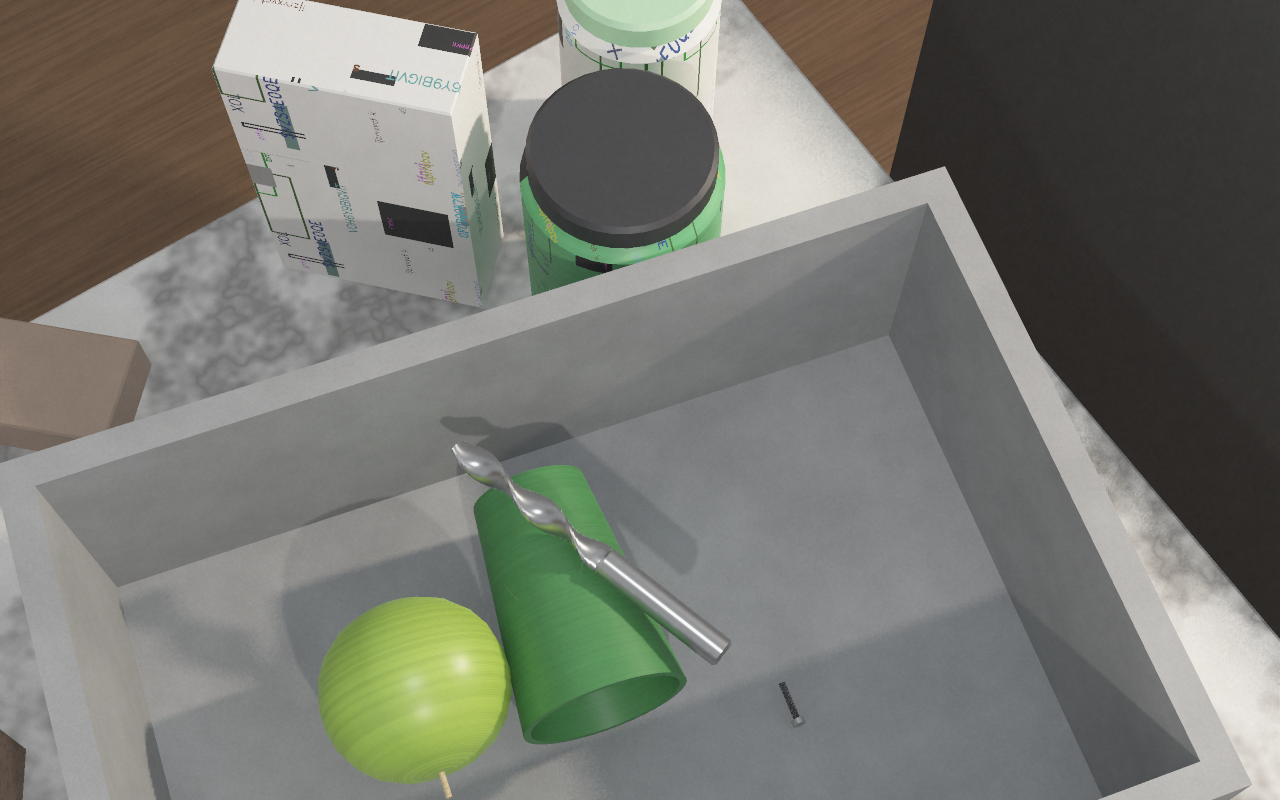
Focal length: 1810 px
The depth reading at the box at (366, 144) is 28.1 inches.
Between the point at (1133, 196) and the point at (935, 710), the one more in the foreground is the point at (935, 710).
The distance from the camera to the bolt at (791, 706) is 29.3 inches.
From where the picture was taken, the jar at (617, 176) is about 27.4 inches away.
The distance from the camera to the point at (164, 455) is 26.6 inches.
